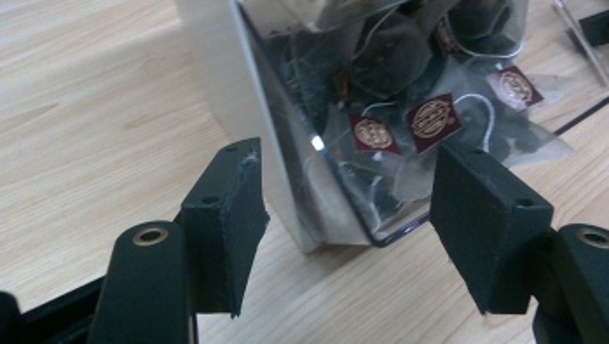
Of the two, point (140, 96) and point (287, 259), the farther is point (140, 96).
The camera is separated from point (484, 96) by 13.7 cm.
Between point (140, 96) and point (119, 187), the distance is 8.0 cm.
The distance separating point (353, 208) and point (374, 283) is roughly 8.5 cm.
